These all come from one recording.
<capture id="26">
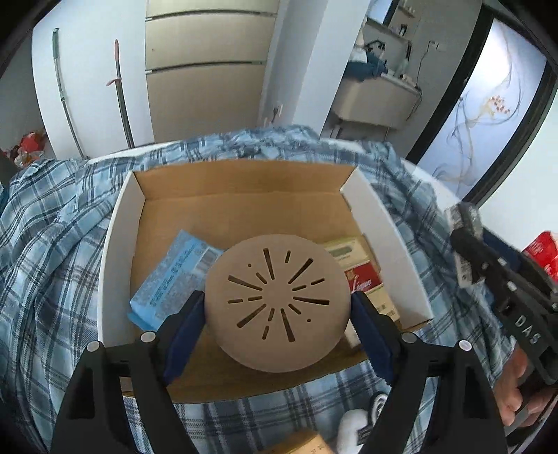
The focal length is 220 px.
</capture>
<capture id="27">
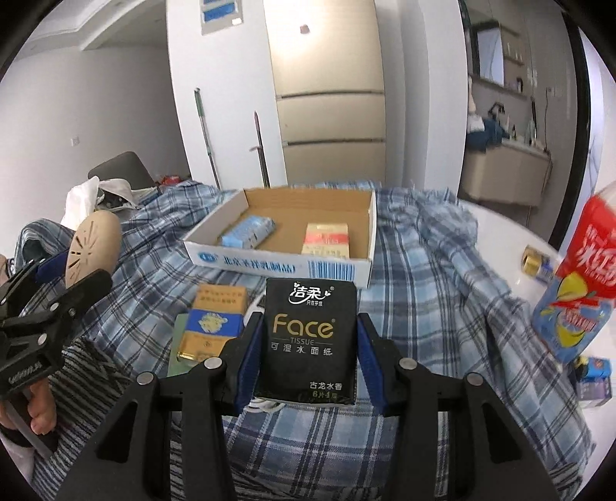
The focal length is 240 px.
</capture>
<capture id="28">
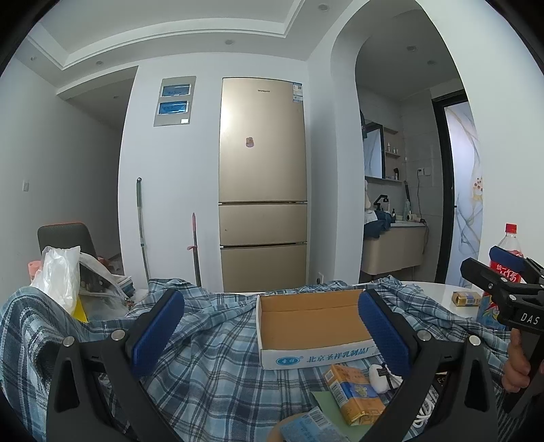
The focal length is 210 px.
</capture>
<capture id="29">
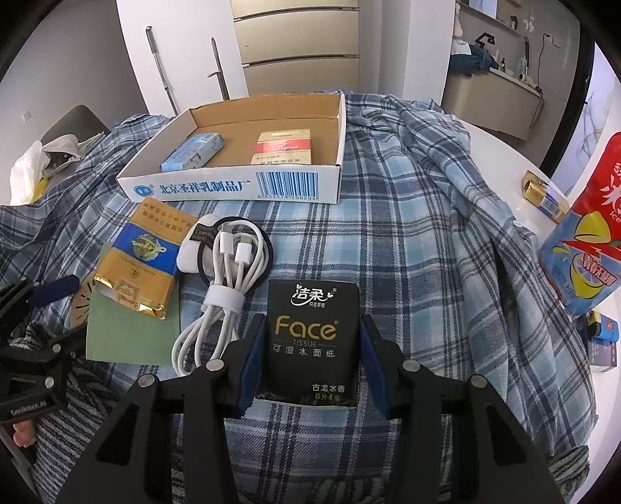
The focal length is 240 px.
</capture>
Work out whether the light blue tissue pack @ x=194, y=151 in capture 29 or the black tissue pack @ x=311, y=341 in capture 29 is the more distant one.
The light blue tissue pack
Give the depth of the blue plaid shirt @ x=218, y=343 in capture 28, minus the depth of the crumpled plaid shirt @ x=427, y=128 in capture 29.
9.0 cm
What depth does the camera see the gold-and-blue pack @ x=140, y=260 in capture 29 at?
13.8 cm
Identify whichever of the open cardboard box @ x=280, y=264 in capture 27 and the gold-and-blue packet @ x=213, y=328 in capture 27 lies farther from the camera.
The open cardboard box
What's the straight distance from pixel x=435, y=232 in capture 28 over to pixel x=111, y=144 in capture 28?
485.9 cm
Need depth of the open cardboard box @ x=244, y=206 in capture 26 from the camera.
21.0 cm
